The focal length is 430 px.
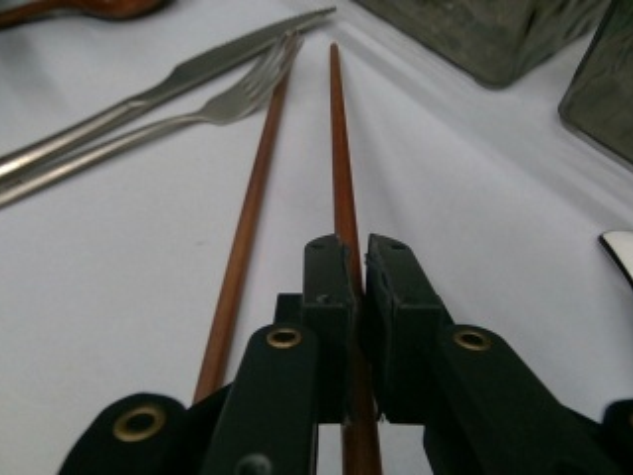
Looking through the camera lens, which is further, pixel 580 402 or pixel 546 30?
pixel 546 30

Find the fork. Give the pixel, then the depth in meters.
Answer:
(238,94), 0.222 meters

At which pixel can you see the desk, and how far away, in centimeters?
(90, 297), 17.4 centimeters

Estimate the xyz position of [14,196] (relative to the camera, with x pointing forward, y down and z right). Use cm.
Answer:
(20.4, -2.0, -14.6)

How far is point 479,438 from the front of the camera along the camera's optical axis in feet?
0.17

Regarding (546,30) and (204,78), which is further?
(204,78)

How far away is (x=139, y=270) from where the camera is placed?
178 millimetres

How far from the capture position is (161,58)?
9.91 inches

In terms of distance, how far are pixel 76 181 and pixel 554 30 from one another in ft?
0.78

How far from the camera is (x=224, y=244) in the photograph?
0.588 feet

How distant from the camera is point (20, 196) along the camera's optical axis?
205mm

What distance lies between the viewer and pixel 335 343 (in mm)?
67

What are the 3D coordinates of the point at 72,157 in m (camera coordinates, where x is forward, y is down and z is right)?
(0.211, -0.040, -0.121)

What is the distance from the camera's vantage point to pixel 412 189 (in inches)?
7.21

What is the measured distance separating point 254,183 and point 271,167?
0.01 m

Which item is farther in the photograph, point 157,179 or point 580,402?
point 157,179

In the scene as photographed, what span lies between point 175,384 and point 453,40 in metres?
0.20

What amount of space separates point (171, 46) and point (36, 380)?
0.20 metres

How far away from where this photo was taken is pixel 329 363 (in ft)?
0.22
